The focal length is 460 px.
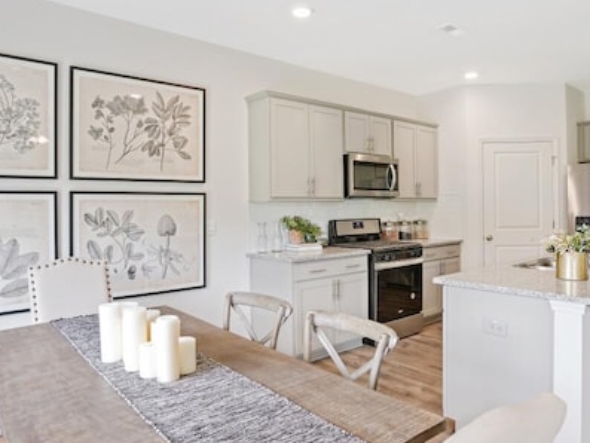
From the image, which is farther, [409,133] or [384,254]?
[409,133]

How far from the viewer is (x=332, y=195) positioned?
440cm

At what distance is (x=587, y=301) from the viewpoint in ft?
6.47

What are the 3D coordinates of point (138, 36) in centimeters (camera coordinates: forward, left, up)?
(340, 115, 137)

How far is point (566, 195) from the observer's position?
494 centimetres

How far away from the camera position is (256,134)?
397cm

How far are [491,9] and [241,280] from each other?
2.82 m

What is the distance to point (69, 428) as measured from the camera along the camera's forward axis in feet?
3.80

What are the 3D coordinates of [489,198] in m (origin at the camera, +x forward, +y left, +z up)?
(5.17, -2.22, 0.26)

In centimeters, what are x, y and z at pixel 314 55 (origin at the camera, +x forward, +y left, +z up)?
(413, -18, 150)

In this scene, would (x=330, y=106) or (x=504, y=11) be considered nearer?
(x=504, y=11)

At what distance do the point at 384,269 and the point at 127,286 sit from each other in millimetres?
2270

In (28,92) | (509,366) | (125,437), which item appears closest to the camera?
(125,437)

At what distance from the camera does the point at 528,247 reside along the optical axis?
16.7 feet

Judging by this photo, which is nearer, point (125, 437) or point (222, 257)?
point (125, 437)

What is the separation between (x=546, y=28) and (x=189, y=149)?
2927 mm

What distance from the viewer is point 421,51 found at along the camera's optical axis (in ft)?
13.2

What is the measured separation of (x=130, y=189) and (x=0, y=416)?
229cm

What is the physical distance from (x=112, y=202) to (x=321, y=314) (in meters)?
2.04

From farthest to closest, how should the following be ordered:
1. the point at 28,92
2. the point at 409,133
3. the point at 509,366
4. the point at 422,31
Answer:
the point at 409,133, the point at 422,31, the point at 28,92, the point at 509,366

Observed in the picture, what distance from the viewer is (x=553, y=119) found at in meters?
5.00

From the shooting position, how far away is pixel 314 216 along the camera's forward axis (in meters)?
4.56

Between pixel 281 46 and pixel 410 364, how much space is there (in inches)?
113
